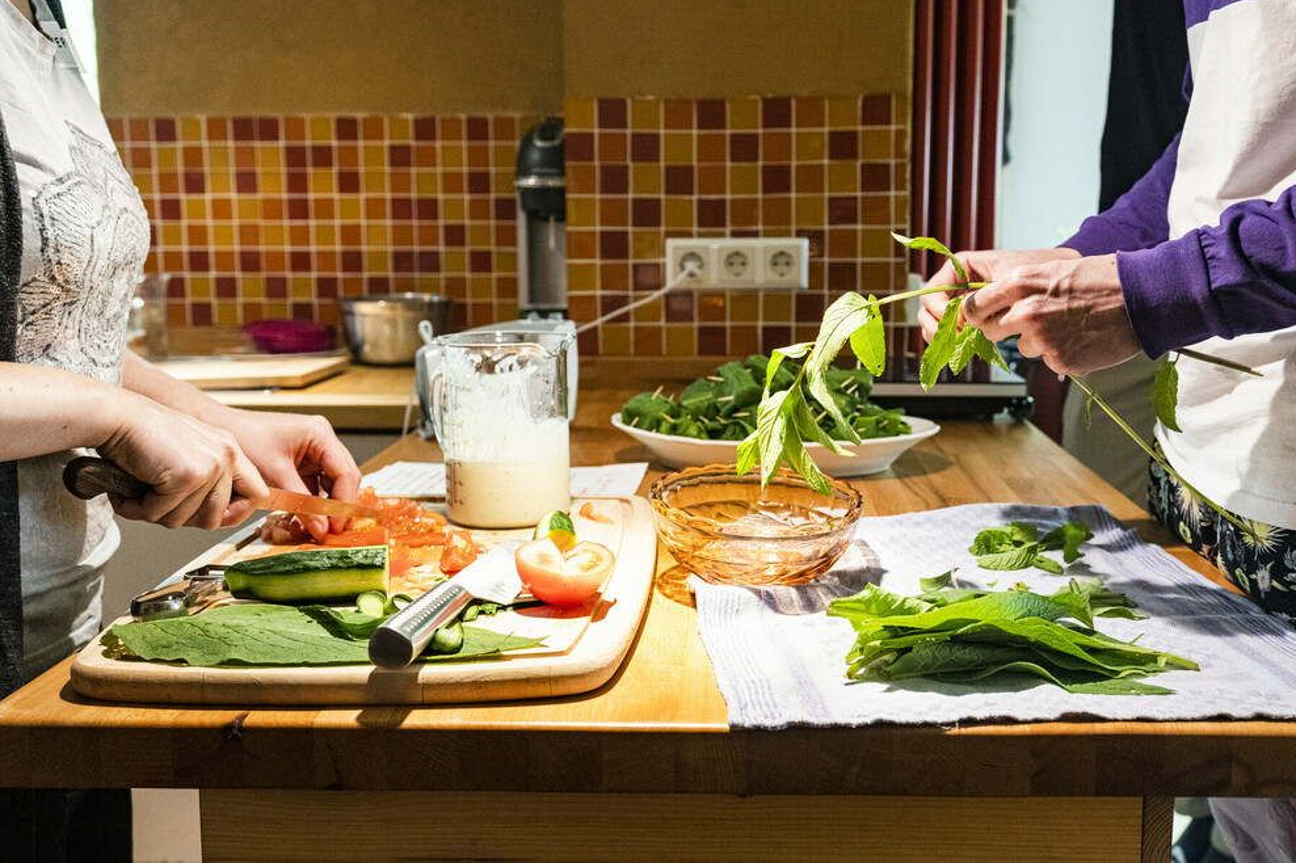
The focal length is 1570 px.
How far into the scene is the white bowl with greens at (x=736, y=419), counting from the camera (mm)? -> 1599 mm
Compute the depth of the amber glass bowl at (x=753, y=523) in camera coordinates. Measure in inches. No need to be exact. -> 49 in
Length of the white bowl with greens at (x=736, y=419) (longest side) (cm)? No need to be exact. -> 33 cm
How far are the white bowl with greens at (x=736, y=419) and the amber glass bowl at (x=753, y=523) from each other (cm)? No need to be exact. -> 35 cm
